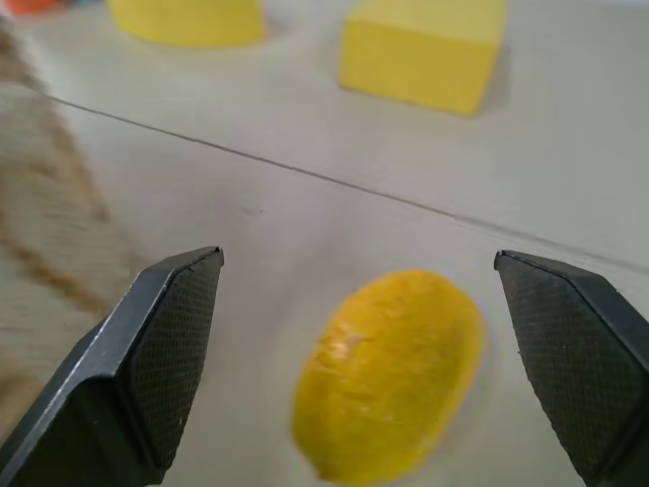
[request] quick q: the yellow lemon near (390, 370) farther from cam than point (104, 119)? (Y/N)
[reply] N
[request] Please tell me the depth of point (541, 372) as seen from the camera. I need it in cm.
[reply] 8.0 centimeters
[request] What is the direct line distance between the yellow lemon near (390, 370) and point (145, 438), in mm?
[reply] 63 millimeters
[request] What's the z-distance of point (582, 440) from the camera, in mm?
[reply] 68 millimeters
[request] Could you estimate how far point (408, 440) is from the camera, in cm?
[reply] 10.2 centimeters
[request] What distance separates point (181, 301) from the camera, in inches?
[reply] 2.9 inches
